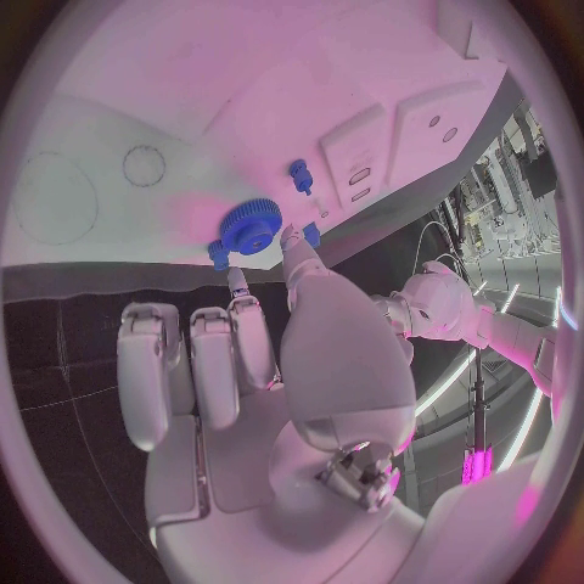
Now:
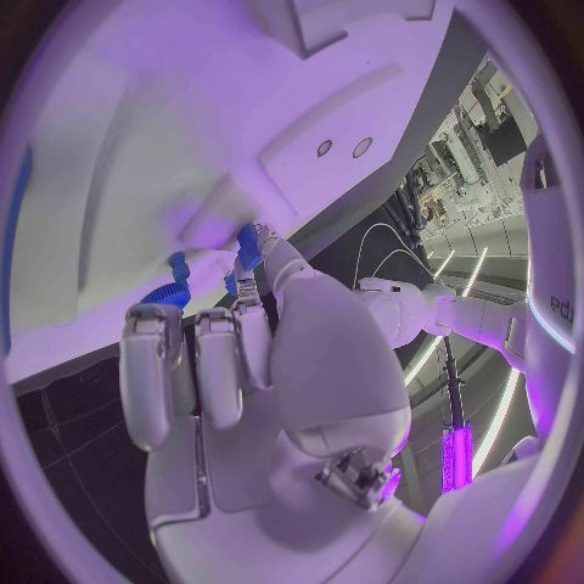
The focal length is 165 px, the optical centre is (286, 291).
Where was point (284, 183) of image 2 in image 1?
[403, 137]
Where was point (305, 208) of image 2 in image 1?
[395, 177]
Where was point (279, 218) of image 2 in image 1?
[378, 175]
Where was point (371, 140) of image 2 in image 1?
[456, 131]
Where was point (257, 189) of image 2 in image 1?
[386, 132]
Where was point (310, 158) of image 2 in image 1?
[424, 126]
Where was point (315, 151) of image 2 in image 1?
[429, 121]
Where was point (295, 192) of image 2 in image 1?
[401, 153]
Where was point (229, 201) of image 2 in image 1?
[371, 128]
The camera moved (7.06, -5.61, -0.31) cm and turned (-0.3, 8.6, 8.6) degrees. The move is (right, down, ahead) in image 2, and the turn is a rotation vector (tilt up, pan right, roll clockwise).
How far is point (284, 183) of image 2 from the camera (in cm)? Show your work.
Match in image 1: (403, 137)
Lens distortion: too large to triangulate
Estimated depth ≈ 11.3 cm
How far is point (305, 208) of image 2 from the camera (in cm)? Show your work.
Match in image 1: (395, 177)
Lens distortion: too large to triangulate
Estimated depth ≈ 18.2 cm
